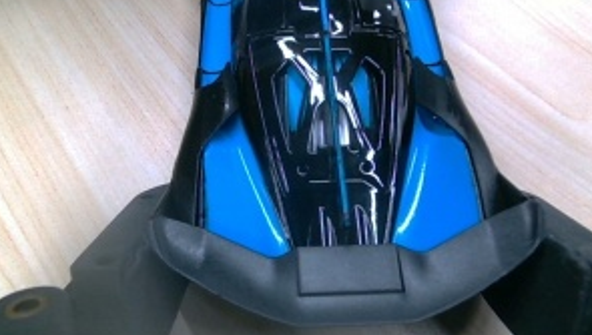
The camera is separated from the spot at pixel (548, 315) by 6.9 cm.
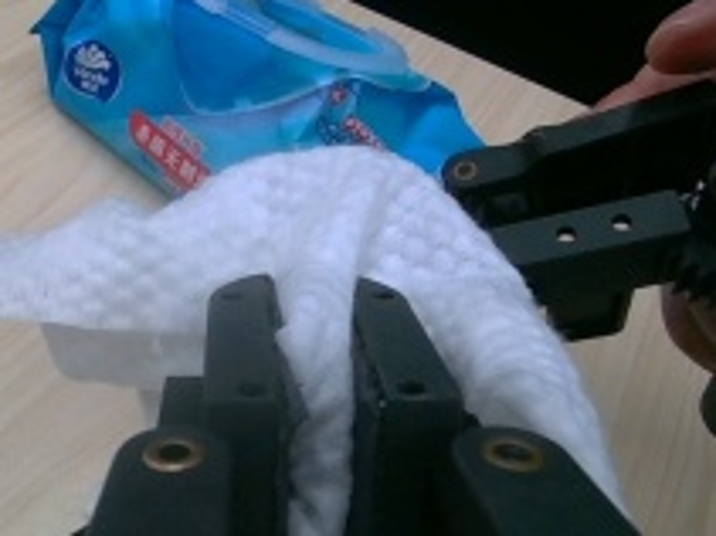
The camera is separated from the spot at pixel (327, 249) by 9.7 cm.
